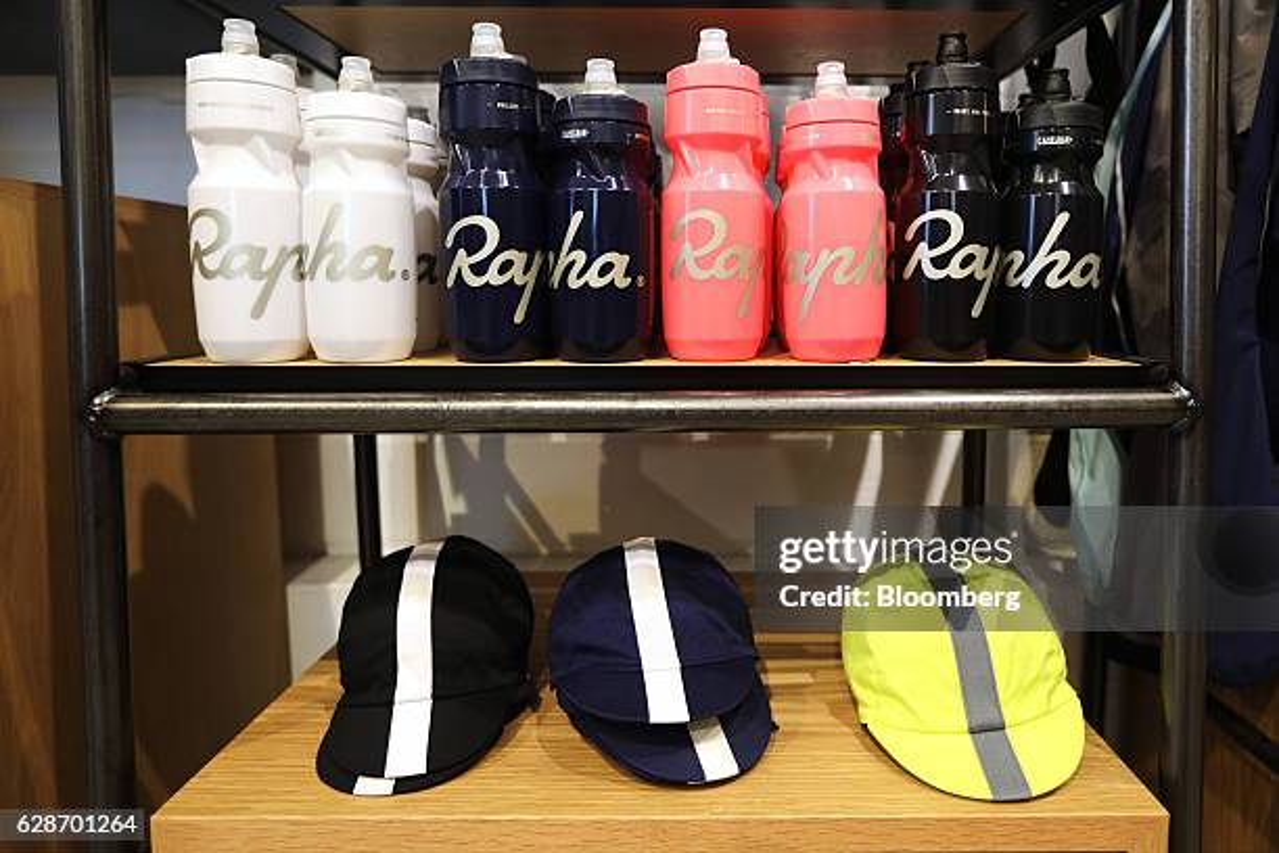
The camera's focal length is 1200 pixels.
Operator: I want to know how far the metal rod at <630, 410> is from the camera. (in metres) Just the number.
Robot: 0.840
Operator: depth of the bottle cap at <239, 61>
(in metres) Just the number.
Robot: 0.823
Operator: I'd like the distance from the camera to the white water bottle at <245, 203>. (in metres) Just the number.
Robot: 0.834
